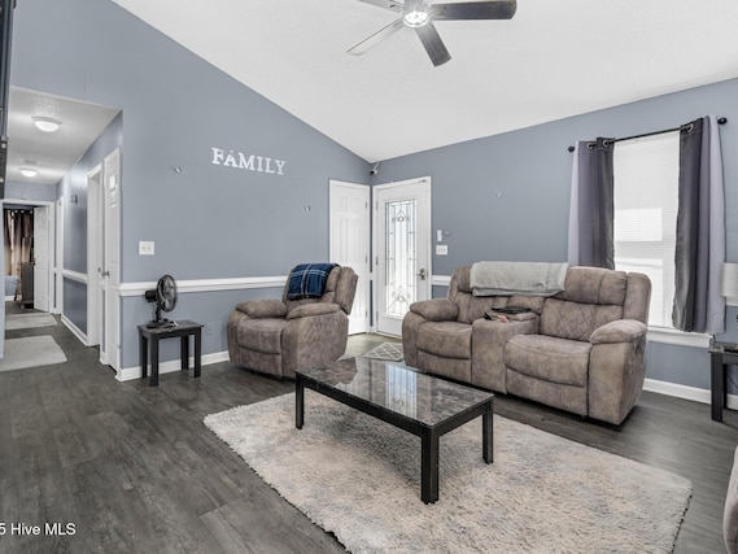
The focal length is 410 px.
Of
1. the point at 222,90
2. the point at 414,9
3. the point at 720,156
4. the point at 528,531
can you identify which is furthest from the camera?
the point at 222,90

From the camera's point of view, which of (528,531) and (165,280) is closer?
(528,531)

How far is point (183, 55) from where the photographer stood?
13.0 ft

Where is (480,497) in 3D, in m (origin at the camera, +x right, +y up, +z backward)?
(0.52, -1.02, -1.89)

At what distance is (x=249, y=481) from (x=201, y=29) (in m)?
3.75

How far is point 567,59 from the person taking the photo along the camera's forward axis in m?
3.15

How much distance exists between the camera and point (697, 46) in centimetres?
277

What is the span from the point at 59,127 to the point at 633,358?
18.2 feet

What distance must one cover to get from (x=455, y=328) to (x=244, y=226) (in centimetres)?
251

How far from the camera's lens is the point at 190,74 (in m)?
4.02

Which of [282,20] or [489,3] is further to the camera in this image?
[282,20]

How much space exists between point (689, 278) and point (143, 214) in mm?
4663

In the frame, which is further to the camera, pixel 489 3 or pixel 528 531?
pixel 489 3

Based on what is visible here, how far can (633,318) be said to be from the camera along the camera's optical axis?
10.2ft

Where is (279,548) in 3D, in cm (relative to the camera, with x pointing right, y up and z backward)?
(-35, -106, -161)

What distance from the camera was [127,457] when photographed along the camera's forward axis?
7.60 ft

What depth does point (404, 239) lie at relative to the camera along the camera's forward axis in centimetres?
555

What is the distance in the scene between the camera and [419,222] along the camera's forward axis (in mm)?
5313

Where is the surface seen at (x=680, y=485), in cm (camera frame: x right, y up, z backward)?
(152, -102, -198)

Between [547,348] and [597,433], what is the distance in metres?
0.62

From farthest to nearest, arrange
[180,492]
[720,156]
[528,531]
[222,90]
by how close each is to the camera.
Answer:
[222,90] > [720,156] > [180,492] > [528,531]

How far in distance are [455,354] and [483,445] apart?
132 cm

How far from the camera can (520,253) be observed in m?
4.31
